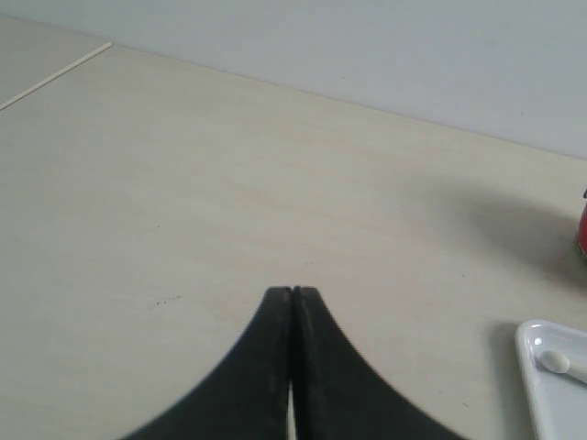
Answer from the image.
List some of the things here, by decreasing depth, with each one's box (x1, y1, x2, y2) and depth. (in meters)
- red can: [577, 190, 587, 261], 0.450 m
- white spoon: [539, 351, 587, 384], 0.338 m
- white plastic tray: [516, 320, 587, 440], 0.310 m

